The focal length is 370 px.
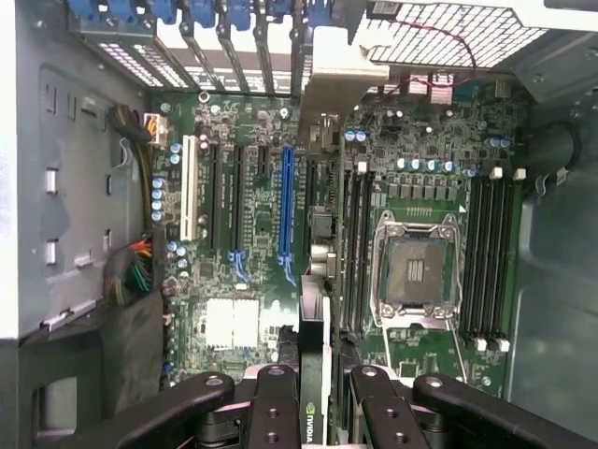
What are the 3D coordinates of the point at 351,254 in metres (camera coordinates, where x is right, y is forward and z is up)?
(0.046, 0.317, -0.022)

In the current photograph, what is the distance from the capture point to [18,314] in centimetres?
17.4

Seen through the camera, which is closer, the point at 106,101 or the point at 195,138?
the point at 106,101

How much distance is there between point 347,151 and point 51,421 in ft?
0.883

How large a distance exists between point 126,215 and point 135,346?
100mm

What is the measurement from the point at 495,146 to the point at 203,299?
0.934 feet

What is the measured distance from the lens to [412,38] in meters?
0.233

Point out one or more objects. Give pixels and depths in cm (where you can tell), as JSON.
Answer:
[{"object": "green motherboard", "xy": [202, 282], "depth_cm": 32.0}, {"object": "gpu", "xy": [318, 242]}]

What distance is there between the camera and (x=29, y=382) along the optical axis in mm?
176

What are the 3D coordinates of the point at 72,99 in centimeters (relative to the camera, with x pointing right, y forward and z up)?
(-13.0, 21.0, 7.4)

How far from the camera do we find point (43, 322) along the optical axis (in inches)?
7.48

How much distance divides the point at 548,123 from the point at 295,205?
21.1 cm

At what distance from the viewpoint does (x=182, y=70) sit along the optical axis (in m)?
0.257

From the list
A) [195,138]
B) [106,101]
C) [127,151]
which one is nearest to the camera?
[106,101]

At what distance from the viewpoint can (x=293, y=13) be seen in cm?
19.6

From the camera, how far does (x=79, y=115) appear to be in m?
0.218

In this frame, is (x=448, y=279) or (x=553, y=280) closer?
(x=553, y=280)

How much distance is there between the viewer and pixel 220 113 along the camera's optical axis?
1.017 ft
